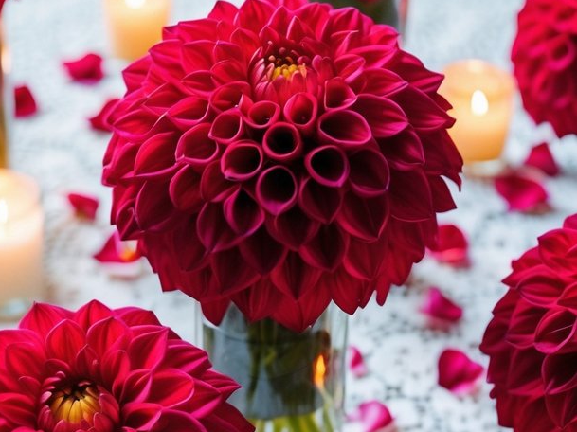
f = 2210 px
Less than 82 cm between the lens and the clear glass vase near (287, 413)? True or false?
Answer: false
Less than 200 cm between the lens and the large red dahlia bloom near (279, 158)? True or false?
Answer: true
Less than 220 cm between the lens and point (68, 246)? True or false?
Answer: true
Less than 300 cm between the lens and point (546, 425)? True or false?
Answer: true
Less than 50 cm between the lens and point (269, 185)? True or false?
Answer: false
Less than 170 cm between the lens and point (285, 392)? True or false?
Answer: true
